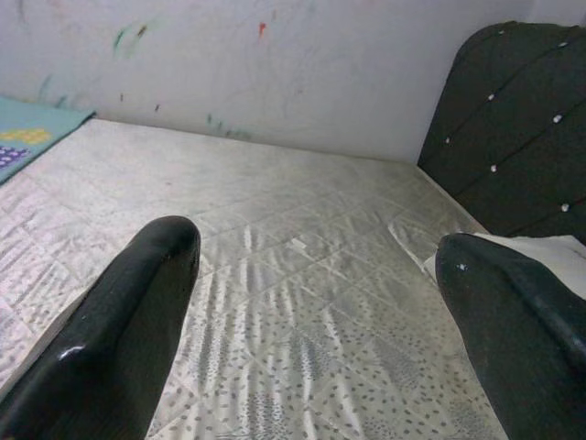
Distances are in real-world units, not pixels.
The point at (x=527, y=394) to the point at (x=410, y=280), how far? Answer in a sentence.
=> The point at (x=410, y=280) lies at a distance from the point at (x=527, y=394) of about 75.1 cm.
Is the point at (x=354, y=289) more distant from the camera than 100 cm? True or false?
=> false
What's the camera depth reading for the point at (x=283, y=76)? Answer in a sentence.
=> From the lens, the point at (x=283, y=76) is about 128.0 cm away.
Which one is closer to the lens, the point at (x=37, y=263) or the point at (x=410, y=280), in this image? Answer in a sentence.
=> Between the point at (x=410, y=280) and the point at (x=37, y=263), the nearer to the camera turns out to be the point at (x=37, y=263).
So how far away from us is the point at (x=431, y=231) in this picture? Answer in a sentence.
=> The depth at the point at (x=431, y=231) is 100.2 cm.
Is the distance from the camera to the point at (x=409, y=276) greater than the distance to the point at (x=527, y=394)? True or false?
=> true
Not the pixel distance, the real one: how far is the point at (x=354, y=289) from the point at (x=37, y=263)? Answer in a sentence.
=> The point at (x=354, y=289) and the point at (x=37, y=263) sit about 55.4 cm from each other.
